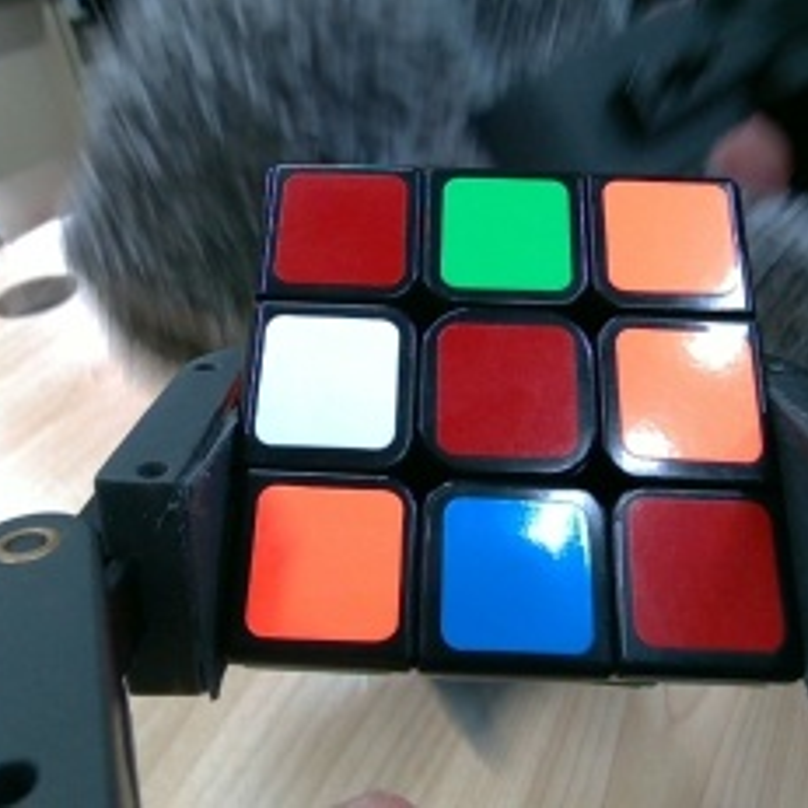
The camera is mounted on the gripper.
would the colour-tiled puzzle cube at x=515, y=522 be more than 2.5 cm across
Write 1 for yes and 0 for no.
1

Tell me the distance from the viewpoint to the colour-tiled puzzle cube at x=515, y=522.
The distance from the camera to the colour-tiled puzzle cube at x=515, y=522 is 0.083 m.

